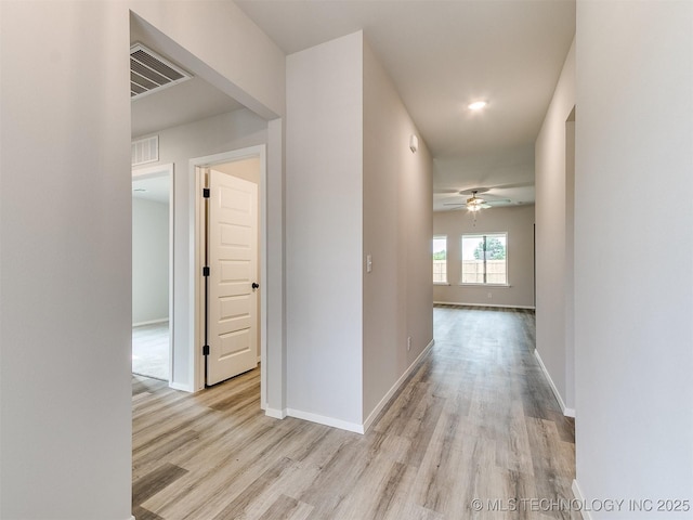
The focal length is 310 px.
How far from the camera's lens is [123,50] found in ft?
4.41

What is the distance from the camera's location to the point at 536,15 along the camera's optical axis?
2012 millimetres

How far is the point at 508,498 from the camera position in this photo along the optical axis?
1.59m

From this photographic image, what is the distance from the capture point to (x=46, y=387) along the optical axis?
112 cm

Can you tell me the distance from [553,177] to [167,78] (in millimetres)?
3300

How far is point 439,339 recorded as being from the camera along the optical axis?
16.6ft

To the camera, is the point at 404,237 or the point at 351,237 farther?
the point at 404,237

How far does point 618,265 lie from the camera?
1.12 meters

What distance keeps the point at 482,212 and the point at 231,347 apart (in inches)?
308

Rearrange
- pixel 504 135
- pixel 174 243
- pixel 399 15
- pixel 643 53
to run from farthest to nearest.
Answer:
pixel 504 135 > pixel 174 243 > pixel 399 15 > pixel 643 53

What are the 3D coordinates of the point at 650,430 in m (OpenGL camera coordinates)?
(0.88, -0.49, -0.91)

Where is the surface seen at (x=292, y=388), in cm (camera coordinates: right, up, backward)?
(-42, -100, -244)

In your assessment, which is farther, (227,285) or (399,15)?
(227,285)

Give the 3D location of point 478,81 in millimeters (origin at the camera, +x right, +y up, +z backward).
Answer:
(1165, 1578, -2779)

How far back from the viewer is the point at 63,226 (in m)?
1.17

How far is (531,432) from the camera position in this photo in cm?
222

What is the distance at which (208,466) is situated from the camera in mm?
1847

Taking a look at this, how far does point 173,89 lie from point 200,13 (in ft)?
3.23

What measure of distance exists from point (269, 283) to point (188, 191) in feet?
4.47

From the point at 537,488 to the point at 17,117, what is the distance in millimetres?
2768

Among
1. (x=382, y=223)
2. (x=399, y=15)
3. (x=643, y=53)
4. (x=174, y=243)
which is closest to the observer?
(x=643, y=53)

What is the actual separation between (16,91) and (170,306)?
2410 millimetres

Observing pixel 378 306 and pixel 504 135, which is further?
pixel 504 135
